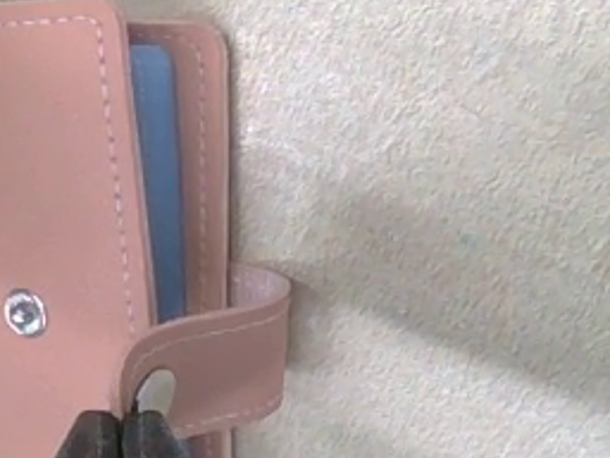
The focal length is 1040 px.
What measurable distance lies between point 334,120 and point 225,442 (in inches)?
2.52

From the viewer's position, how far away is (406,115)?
0.534 feet

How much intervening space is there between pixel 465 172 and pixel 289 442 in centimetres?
6.0

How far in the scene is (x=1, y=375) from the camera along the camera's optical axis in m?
0.18

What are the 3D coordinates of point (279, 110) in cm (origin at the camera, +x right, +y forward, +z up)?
(-0.5, 16.9, 1.9)

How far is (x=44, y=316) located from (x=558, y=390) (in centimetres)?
8.4

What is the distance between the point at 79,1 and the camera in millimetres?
152

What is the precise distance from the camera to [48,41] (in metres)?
0.15

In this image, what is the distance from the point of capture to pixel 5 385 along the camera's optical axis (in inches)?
7.10

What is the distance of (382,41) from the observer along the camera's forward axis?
6.30 inches

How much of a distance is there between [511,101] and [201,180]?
0.05 metres

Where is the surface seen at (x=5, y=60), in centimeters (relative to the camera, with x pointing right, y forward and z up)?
(-4.6, 15.8, 2.6)

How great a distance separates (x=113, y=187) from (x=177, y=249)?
0.02 m

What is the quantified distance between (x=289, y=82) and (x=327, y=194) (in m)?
0.02

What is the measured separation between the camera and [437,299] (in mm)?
170

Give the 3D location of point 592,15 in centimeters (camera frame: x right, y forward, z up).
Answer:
(3.7, 15.0, 2.8)

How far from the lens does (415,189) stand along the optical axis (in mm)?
166

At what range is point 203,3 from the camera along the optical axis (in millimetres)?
167
